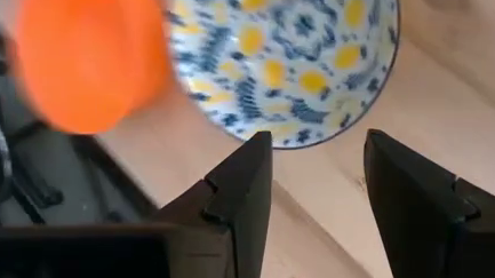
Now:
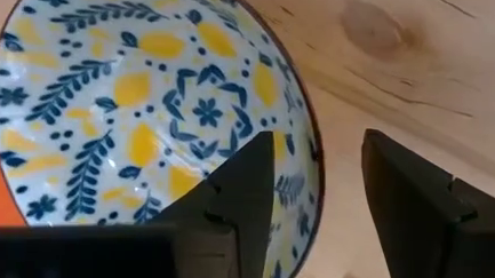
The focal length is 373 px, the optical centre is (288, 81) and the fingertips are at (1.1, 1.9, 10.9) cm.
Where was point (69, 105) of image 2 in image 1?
out of view
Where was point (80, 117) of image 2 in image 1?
[218, 8]
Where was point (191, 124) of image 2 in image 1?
[289, 32]
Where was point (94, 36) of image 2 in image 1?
out of view
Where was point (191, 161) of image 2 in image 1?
[282, 59]
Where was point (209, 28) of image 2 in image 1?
out of view
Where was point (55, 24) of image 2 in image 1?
out of view
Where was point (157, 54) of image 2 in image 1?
out of view
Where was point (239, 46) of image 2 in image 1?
out of view
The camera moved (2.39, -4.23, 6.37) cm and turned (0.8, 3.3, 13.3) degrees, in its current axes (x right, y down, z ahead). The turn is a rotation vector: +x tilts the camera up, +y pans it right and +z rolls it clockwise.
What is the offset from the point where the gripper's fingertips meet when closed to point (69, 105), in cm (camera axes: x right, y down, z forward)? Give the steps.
Same point in image 1: out of view, so can't triangulate
Depth by eye ≈ 14.6 cm
Right of the camera = (x - centre x) * depth / focal length = (69 - 288) * 14.6 / 373 = -8.6 cm
Down from the camera = (y - centre y) * depth / focal length = (105 - 81) * 14.6 / 373 = 0.9 cm
From the fingertips = (right, down, depth) - fingertips = (-8.6, 0.9, 14.6) - (1.1, 1.9, 10.9) = (-9.7, -1.0, 3.7) cm
Between the fingers? no
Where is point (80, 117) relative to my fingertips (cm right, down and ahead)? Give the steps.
Same point in image 1: (218, 8)
Lens distortion: small
Without the rotation = (218, 8) rotated by (-0.8, -3.3, -13.3) degrees = (181, 33)
Parallax in x = 181 - 80 = 101 px
Pixels from centre = 181 - 288 = -107 px
Depth = (focal length * move right - pixels from centre * move ahead) / parallax = (373 * 2.39 - (-107) * 6.37) / 101 = (891.47 - (-681.59)) / 101 = 1573.06 / 101 = 15.6 cm
Right of the camera ≈ -8.9 cm
Down from the camera ≈ 1.5 cm
From the fingertips = (right, down, depth) - fingertips = (-8.9, 1.5, 15.6) - (1.1, 1.9, 10.9) = (-10.0, -0.4, 4.7) cm
Between the fingers? no
